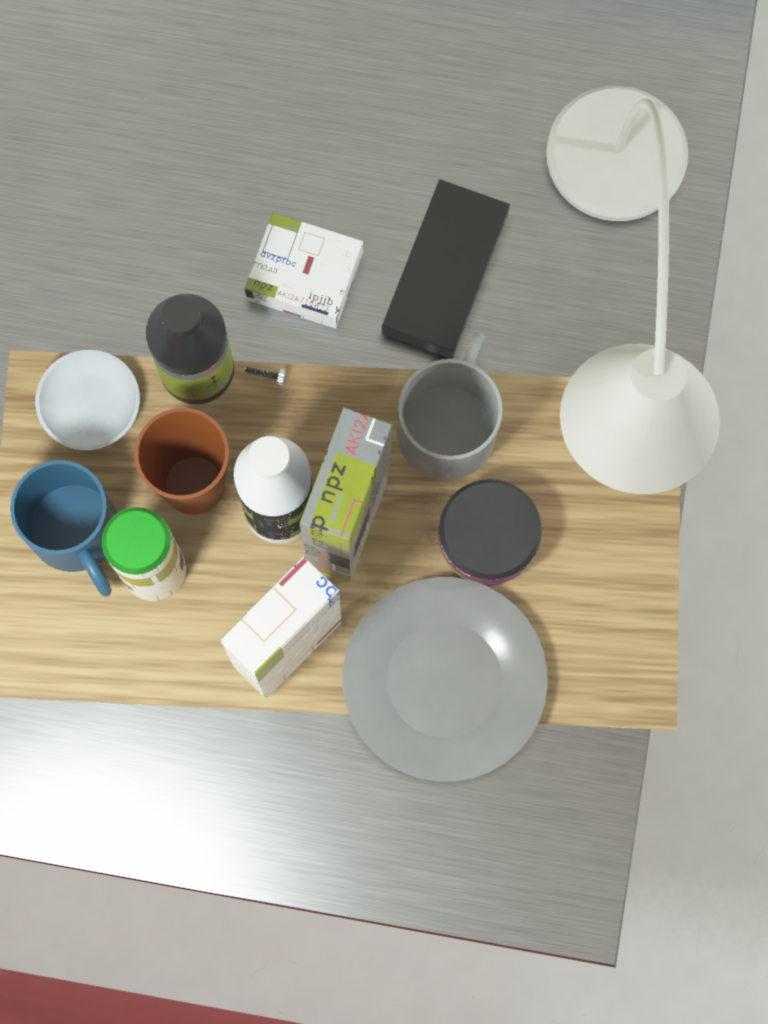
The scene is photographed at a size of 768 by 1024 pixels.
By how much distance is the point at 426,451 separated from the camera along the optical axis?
1.484 meters

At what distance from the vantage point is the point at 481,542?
151.0 centimetres

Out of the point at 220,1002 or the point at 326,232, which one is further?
the point at 220,1002

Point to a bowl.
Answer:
(87, 399)

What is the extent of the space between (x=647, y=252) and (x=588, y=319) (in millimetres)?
81

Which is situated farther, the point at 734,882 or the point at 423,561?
the point at 734,882

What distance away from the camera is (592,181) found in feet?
5.234

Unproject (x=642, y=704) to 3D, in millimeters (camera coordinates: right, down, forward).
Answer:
(214, 159, 1519)

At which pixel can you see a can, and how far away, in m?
(144, 553), 1.404 m

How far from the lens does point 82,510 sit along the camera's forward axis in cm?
154.3

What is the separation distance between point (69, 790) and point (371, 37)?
71.0 centimetres

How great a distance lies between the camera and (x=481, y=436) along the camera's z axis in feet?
5.121

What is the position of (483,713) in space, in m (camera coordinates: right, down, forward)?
(0.082, 0.166, 1.512)

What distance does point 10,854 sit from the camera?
4.881ft

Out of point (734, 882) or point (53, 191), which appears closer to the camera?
point (53, 191)

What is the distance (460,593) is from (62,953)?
0.960 m

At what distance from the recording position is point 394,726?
150.4 centimetres

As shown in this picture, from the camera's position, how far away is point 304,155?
5.302 ft

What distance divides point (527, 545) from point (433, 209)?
30.6 centimetres
